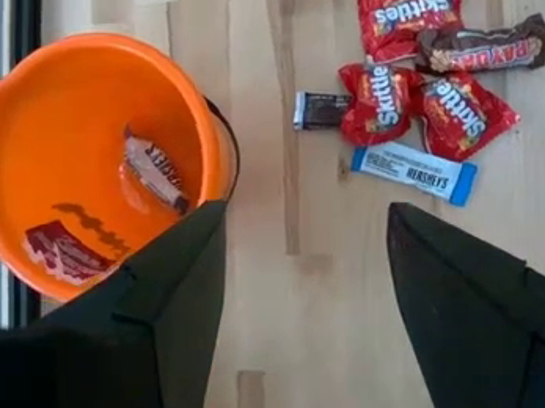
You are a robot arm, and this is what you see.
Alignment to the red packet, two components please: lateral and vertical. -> 151 mm left and 141 mm down
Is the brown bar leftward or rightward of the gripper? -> left
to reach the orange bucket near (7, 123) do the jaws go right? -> no
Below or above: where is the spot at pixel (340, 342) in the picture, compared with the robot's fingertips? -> below
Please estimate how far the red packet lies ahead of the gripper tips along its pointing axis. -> 208 mm
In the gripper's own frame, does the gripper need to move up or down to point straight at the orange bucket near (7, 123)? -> down
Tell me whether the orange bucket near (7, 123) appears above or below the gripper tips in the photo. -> above
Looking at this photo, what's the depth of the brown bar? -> 423 mm
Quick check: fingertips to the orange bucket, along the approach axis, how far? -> 226 mm
